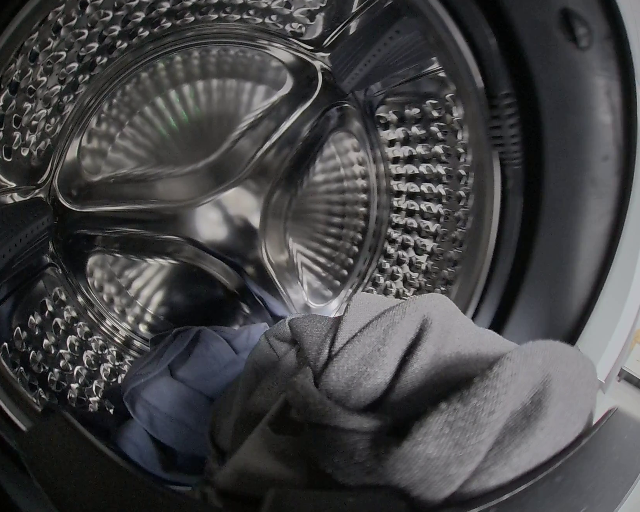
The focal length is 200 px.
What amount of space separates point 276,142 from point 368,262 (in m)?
0.25

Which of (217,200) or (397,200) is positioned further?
(397,200)

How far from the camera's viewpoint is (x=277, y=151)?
23.0cm

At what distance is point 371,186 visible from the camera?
33.0 centimetres

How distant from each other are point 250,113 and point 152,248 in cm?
20.2

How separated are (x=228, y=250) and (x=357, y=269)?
23.3 cm

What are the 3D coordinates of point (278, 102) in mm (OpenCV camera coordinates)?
(-57, -199, 221)

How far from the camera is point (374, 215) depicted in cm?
34.8

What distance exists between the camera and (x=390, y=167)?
29.9cm

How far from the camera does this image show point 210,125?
19.4 centimetres

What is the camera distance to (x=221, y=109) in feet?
0.64

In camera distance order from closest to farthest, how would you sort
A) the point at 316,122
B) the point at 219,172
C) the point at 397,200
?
the point at 219,172 < the point at 316,122 < the point at 397,200

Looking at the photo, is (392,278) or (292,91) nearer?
(292,91)

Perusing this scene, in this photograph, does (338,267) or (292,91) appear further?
(338,267)

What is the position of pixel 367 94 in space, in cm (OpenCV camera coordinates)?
(6.6, -23.6, 24.0)

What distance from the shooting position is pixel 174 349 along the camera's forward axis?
16.3 cm

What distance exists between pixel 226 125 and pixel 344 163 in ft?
0.59

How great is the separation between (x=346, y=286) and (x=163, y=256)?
0.30m

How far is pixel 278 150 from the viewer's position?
9.08 inches

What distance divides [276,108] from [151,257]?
24.7cm

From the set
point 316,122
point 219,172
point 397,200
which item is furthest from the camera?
point 397,200

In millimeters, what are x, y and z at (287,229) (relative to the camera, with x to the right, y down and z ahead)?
(-44, -35, 270)

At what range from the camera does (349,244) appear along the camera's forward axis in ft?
1.18
